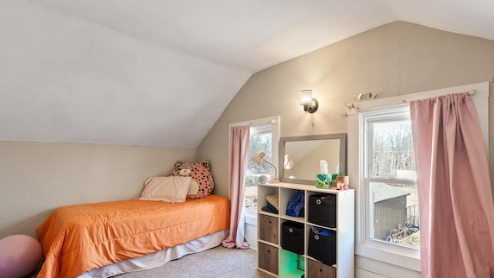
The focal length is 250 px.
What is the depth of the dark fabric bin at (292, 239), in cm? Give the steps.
Opposite edges: (292, 221), (292, 252)
Actual size ≈ 31.3 cm
Size in pixels = 252 − 221 = 31 px
Distance from the camera = focal length × actual size ÷ size in pixels = 250 × 31.3 ÷ 31 = 252.4 cm
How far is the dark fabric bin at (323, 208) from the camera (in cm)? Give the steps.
Opposite edges: (322, 192), (322, 226)
Actual size ≈ 30.2 cm
Size in pixels = 226 − 192 = 34 px
Distance from the camera = focal length × actual size ÷ size in pixels = 250 × 30.2 ÷ 34 = 222.1 cm
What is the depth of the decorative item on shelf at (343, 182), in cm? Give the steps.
Opposite edges: (342, 174), (342, 190)
Actual size ≈ 14.5 cm
Size in pixels = 190 − 174 = 16 px
Distance from the camera = focal length × actual size ÷ size in pixels = 250 × 14.5 ÷ 16 = 226.6 cm
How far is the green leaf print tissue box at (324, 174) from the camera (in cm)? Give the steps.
Opposite edges: (325, 160), (321, 188)
Actual size ≈ 27.5 cm
Size in pixels = √((325 − 321)² + (188 − 160)²) = 28 px
Distance from the camera = focal length × actual size ÷ size in pixels = 250 × 27.5 ÷ 28 = 245.5 cm
